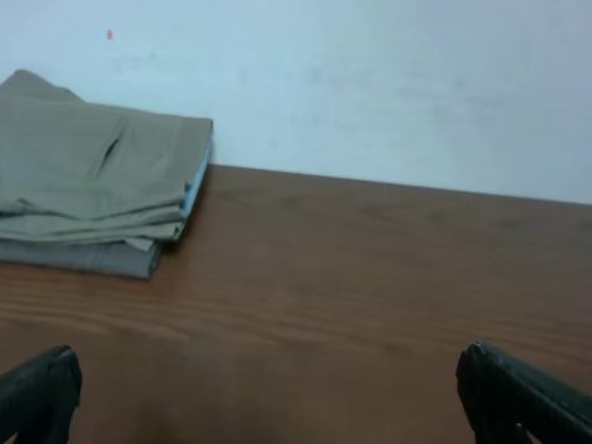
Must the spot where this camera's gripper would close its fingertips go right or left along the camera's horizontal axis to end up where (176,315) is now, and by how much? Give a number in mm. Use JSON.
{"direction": "left", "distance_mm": 93}

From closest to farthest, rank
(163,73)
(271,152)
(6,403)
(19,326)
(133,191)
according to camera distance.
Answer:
(6,403), (19,326), (133,191), (163,73), (271,152)

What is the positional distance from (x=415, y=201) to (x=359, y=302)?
0.261 meters

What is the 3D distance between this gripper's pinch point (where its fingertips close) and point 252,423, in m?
0.194

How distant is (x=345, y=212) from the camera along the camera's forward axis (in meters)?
0.533

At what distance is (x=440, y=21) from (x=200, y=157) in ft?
1.134

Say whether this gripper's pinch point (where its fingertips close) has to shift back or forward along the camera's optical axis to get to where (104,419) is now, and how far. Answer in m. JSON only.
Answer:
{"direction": "forward", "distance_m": 0.150}

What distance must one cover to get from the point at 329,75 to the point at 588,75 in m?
0.356

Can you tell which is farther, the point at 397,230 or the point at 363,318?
the point at 397,230

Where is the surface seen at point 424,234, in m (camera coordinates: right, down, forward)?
(0.161, 0.016, 0.514)

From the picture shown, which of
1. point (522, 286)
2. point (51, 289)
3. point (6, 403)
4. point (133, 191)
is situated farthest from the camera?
point (522, 286)

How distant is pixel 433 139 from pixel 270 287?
360 mm

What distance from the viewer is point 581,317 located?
1.378 feet

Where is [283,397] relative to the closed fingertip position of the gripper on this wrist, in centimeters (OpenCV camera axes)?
(-0.2, 9.0, 18.6)

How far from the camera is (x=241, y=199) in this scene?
20.37 inches

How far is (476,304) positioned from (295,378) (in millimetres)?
215

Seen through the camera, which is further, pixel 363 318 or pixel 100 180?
pixel 100 180

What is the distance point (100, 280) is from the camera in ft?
1.148

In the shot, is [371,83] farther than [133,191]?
Yes

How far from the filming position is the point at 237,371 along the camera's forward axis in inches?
11.53

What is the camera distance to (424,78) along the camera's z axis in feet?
1.797

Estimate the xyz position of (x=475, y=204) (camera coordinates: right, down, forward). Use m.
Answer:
(0.270, -0.027, 0.623)

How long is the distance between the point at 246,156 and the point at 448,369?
0.385 meters

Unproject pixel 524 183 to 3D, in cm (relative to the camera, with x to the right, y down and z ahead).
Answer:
(35.8, -6.1, 64.9)

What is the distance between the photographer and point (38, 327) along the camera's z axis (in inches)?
11.62

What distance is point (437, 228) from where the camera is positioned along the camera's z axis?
53.3cm

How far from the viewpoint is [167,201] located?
384 millimetres
